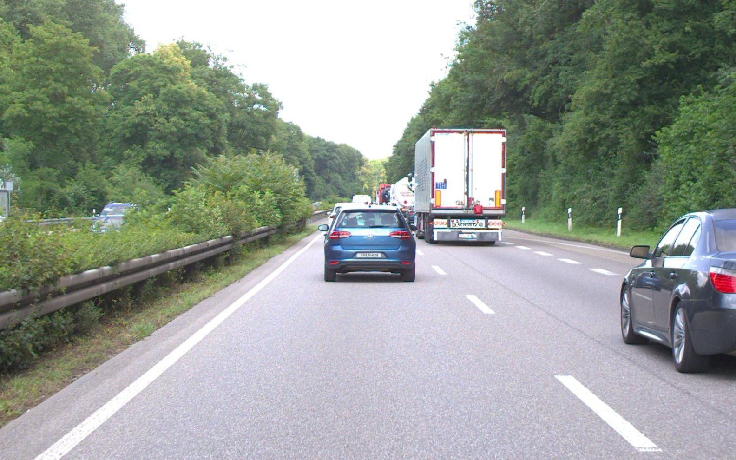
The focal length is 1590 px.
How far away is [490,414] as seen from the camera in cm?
1139

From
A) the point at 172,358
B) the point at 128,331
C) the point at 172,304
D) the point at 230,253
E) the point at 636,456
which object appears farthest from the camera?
the point at 230,253

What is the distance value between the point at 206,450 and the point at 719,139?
41.3 m

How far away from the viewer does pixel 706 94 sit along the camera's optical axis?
177 feet

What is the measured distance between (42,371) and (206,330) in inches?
180

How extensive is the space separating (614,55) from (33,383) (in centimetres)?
6279

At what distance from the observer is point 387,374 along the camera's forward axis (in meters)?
13.8

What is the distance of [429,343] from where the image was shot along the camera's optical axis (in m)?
16.8

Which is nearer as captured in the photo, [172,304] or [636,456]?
[636,456]

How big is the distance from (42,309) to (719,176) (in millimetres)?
37683

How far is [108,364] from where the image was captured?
14682 millimetres

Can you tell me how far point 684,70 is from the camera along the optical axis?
63232 mm

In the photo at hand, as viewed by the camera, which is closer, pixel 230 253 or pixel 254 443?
pixel 254 443

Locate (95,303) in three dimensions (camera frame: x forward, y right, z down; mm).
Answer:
(16902, -2885, 770)

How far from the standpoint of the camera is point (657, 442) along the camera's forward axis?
10010 mm

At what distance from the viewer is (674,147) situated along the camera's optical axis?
63537mm

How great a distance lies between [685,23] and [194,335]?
47525 millimetres

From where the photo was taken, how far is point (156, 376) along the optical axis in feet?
44.7

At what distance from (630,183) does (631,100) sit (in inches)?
246

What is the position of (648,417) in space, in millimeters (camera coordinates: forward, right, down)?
(11185, 1975, 1306)

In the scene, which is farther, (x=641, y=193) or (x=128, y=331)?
(x=641, y=193)

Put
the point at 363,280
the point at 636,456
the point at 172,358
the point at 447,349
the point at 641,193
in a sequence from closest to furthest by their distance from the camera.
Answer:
1. the point at 636,456
2. the point at 172,358
3. the point at 447,349
4. the point at 363,280
5. the point at 641,193

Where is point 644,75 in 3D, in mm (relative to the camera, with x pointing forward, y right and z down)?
(61998, 10791, -6009)
